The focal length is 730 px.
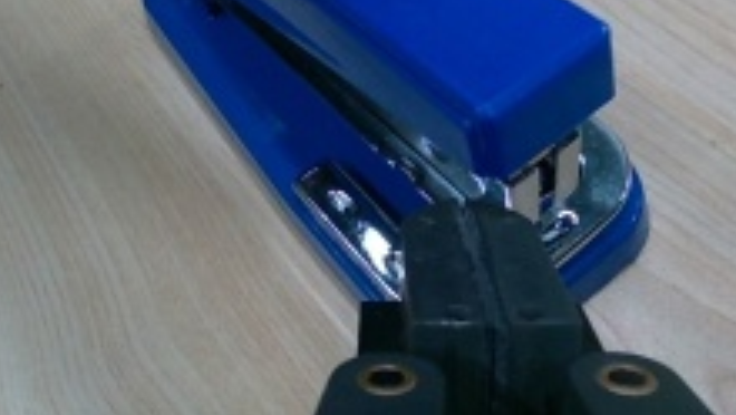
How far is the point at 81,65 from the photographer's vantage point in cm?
19.4

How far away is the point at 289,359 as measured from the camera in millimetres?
140

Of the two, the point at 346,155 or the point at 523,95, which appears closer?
the point at 523,95

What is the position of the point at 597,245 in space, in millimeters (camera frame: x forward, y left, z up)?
(130, -42, -7)

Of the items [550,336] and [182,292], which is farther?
[182,292]

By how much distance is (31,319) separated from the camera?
0.15 metres

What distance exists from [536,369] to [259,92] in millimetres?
113

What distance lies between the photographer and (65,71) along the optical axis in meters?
0.19

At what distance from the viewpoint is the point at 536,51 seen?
0.09 metres

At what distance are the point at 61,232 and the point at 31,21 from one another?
0.247 ft

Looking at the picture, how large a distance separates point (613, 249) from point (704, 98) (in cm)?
4.8

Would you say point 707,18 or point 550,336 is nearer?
point 550,336

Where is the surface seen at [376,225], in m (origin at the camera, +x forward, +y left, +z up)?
(0.135, -0.002, -0.003)

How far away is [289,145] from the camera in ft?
0.50

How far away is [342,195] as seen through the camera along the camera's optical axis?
0.14 m

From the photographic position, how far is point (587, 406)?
0.05 metres

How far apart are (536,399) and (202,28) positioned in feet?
0.45

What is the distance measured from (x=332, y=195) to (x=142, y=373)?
0.168ft

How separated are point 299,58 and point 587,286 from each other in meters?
0.07

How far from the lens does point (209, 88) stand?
0.17 m

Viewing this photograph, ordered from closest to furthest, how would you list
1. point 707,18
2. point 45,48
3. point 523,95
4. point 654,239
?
point 523,95
point 654,239
point 707,18
point 45,48

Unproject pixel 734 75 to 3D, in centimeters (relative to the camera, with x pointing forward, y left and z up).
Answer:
(15.7, -8.1, 2.9)

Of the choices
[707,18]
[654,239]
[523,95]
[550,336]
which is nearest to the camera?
[550,336]
